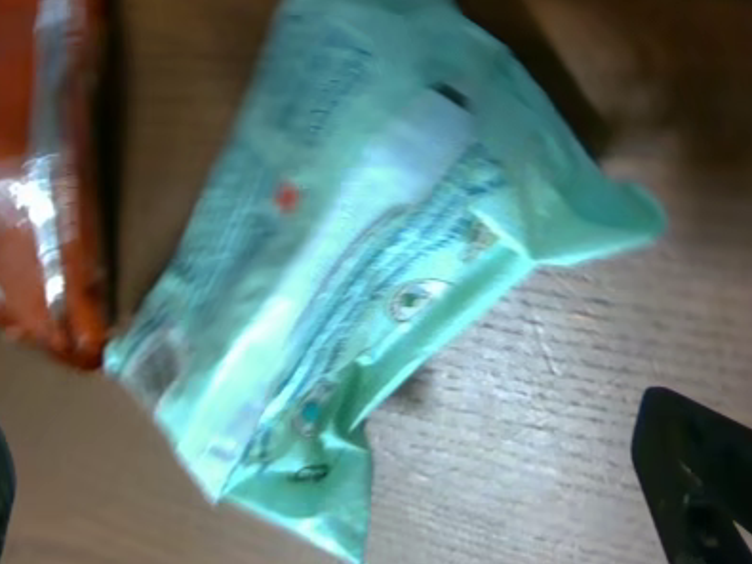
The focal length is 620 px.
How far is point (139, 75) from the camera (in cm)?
14.9
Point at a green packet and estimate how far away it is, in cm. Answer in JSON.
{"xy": [410, 185], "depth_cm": 9.8}
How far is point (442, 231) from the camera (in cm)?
9.9
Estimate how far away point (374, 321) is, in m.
0.109
